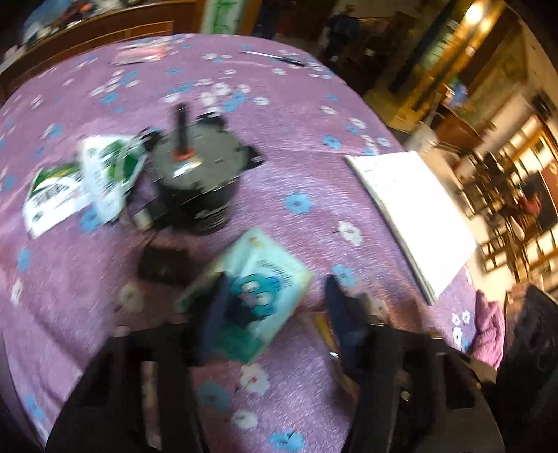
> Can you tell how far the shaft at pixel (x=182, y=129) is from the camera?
roughly 8.2 cm
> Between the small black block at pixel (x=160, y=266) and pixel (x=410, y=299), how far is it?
roughly 20.4 cm
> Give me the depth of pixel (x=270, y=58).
roughly 33.6 cm
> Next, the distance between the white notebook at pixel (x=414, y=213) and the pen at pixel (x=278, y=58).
roughly 39.9 cm
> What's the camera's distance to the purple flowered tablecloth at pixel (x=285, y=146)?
roughly 20.4 cm
